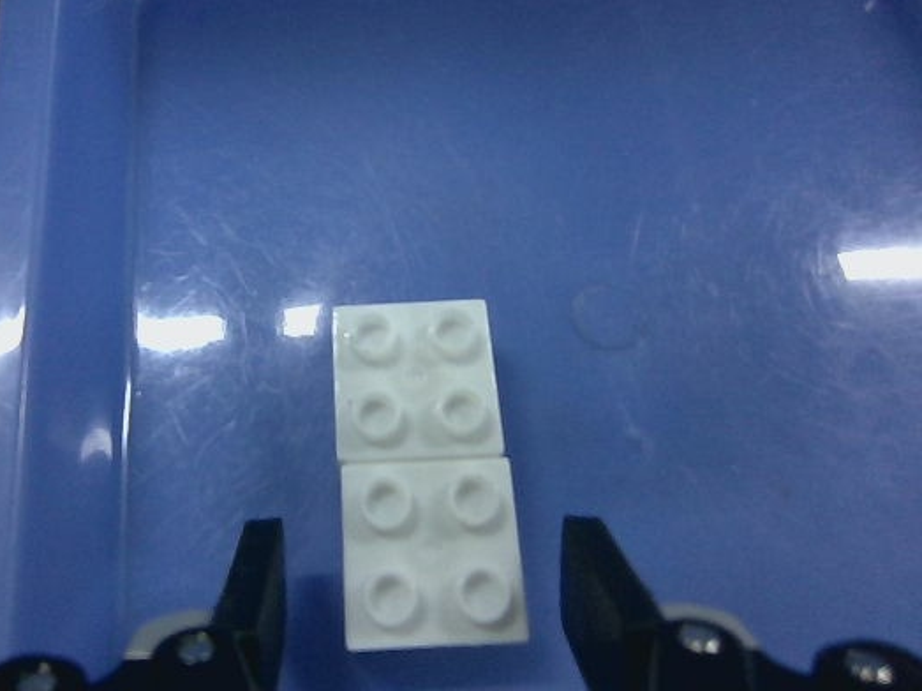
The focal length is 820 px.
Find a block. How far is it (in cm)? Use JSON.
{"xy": [431, 527], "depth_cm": 15.3}
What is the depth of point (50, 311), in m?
0.168
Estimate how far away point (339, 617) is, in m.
0.164
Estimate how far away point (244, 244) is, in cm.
19.9
